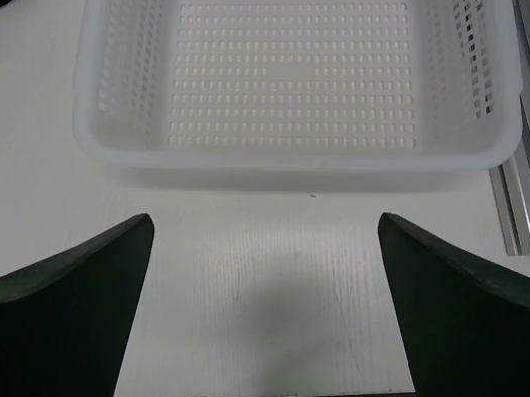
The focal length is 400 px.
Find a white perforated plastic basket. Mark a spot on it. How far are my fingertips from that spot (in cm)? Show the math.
Where the fingertips would meet: at (263, 225), depth ≈ 14.9 cm
White perforated plastic basket: at (256, 49), depth ≈ 43.0 cm
Forward = object depth − fingertip depth = 43.0 − 14.9 = 28.1 cm
Right of the fingertips ≈ -1.0 cm
Down from the fingertips ≈ -15.9 cm
Total distance = √(forward² + right² + down²) = √(28.1² + (-1.0)² + (-15.9)²) = 32.3 cm
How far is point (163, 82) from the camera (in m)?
0.420
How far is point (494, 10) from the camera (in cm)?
31.8
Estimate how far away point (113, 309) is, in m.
0.115
